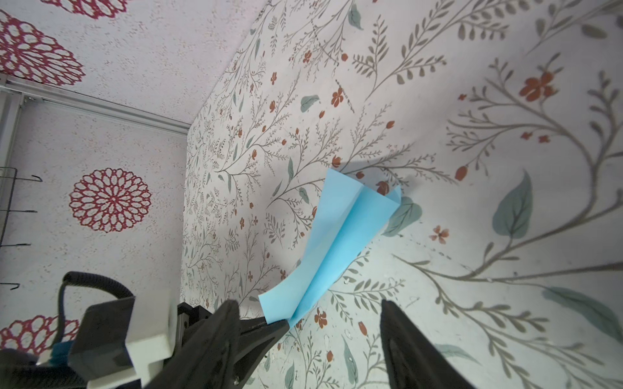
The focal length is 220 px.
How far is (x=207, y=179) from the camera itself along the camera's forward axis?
19.89 inches

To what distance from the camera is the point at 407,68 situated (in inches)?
6.47

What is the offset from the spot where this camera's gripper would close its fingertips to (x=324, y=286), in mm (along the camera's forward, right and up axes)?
(103, 14, -32)

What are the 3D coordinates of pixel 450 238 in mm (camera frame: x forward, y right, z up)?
(134, 87, -29)

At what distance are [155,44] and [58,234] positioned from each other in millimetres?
489

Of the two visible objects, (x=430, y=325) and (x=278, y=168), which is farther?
(x=278, y=168)

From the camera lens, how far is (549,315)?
102 mm

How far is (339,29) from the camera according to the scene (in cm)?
22.2

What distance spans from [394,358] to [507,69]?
0.490 ft

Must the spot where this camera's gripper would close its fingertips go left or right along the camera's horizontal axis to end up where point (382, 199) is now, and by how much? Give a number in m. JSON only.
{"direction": "right", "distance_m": 0.054}

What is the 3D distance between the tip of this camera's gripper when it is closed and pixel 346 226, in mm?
91

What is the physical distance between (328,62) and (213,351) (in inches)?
9.51

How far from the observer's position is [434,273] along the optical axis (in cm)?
13.9

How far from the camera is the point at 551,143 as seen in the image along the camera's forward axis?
0.347 ft

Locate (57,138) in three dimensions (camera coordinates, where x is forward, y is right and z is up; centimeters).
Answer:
(56.1, -65.2, 12.2)

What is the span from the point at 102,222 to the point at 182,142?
31.7cm

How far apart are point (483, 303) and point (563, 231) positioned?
1.97 inches

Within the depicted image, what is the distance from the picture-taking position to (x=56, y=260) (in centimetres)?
51.9

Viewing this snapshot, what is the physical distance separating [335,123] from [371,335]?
0.571 feet

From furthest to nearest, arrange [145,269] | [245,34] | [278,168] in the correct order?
[145,269] → [245,34] → [278,168]

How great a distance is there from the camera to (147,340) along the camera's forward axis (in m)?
0.124

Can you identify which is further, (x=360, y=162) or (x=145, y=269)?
(x=145, y=269)

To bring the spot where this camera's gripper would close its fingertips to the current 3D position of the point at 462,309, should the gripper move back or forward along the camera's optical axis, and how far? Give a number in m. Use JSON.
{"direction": "forward", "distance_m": 0.032}

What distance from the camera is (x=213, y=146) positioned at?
49.5cm

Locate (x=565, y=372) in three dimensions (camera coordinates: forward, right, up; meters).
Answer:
(0.097, 0.114, -0.077)

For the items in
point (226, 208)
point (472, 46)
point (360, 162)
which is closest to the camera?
point (472, 46)

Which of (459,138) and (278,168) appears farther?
(278,168)
